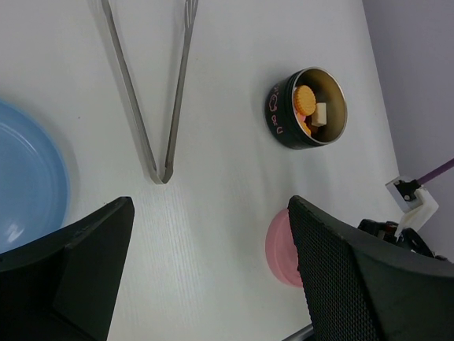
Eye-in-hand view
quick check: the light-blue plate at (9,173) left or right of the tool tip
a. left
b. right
a

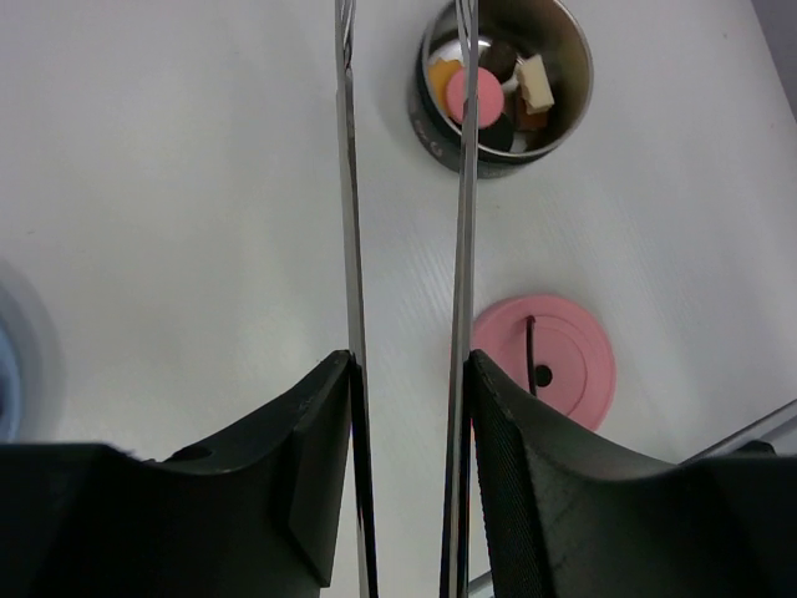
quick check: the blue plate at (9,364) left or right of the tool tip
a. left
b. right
a

